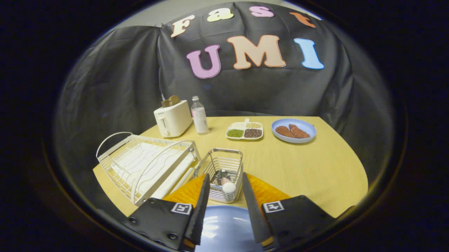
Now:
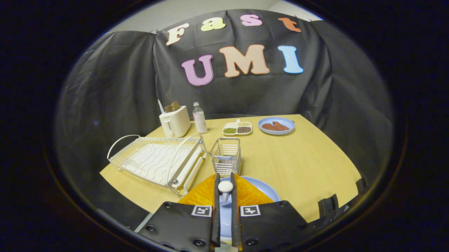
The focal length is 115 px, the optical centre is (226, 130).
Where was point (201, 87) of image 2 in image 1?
[207, 80]
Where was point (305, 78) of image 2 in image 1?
[326, 75]
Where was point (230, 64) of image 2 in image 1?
[240, 54]
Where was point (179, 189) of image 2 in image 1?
hidden
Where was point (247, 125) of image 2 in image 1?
[258, 127]
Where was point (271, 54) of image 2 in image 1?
[287, 46]
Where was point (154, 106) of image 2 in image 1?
[157, 101]
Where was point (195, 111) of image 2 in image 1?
[194, 106]
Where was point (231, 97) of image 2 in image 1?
[240, 93]
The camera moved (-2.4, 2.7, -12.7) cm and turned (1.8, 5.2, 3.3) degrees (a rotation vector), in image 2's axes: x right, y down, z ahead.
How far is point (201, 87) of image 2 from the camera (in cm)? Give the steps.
Match in image 1: (207, 80)
Lens distortion: too large to triangulate
Estimated depth ≈ 91.9 cm
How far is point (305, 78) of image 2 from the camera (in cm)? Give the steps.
Match in image 1: (326, 75)
Lens distortion: too large to triangulate
Estimated depth ≈ 64.1 cm
